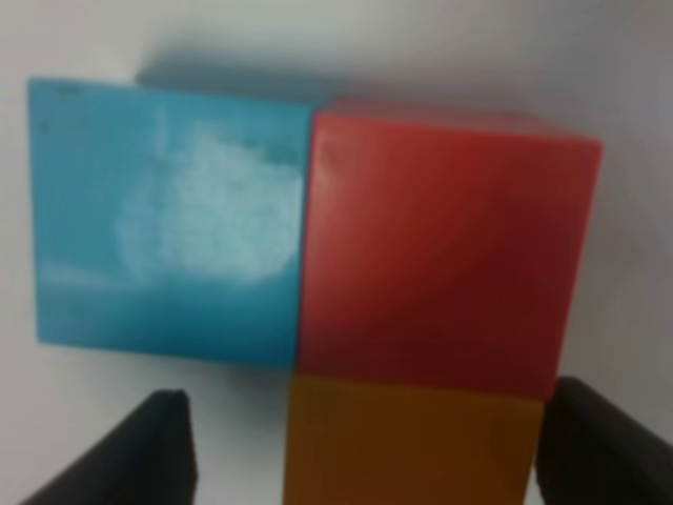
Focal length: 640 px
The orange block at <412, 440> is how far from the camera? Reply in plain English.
The distance between the lens and the orange block at <412, 440> is 4.0 inches.
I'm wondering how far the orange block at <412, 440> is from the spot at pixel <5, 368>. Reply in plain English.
The segment joining the spot at pixel <5, 368> and the orange block at <412, 440> has a length of 4.3 inches.
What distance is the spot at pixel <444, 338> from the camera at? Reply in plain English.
Looking through the camera, the spot at pixel <444, 338> is about 3.8 inches away.
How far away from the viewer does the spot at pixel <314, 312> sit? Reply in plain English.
In camera coordinates, the spot at pixel <314, 312> has a depth of 3.8 inches.
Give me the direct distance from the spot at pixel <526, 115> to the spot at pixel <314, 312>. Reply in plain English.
Measured point to point, the spot at pixel <526, 115> and the spot at pixel <314, 312> are 2.6 inches apart.
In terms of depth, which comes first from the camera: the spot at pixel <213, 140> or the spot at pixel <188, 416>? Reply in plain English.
Looking at the spot at pixel <213, 140> and the spot at pixel <188, 416>, the camera sits closer to the spot at pixel <213, 140>.
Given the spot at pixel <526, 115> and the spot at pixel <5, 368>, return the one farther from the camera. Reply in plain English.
Seen from the camera, of the spot at pixel <526, 115> and the spot at pixel <5, 368> the further one is the spot at pixel <5, 368>.
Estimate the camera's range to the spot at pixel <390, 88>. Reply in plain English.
The distance between the camera and the spot at pixel <390, 88> comes out to 5.4 inches.
